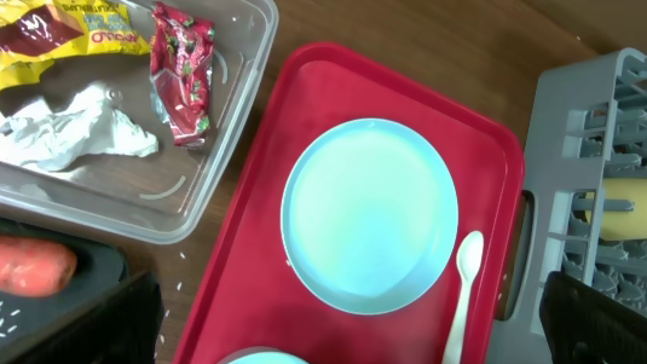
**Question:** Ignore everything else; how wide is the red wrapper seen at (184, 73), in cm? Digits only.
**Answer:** 4.5

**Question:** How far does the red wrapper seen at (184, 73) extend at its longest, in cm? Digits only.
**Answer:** 10.9

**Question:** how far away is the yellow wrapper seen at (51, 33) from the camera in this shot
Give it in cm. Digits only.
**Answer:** 26.9

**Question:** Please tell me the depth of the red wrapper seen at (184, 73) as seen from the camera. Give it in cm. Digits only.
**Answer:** 32.6

